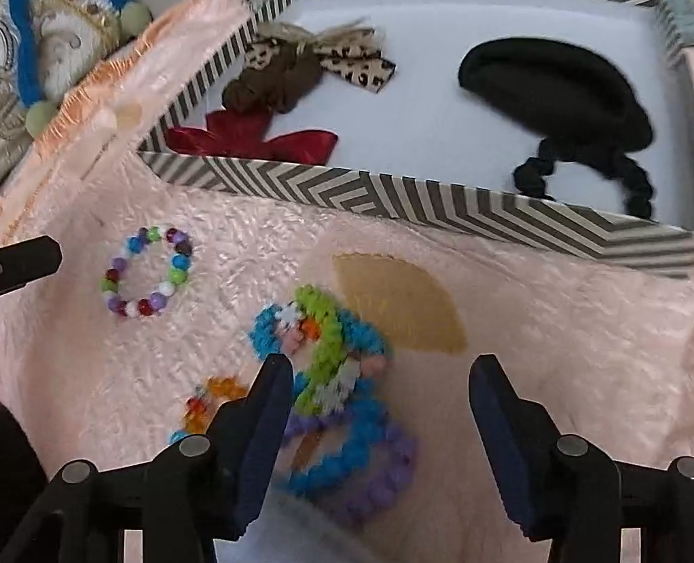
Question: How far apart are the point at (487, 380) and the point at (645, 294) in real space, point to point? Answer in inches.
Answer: It comes to 4 in.

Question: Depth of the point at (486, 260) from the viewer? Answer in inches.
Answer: The camera is 7 in from the point at (486, 260).

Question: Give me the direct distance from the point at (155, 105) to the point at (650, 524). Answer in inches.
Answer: I'd say 18 in.

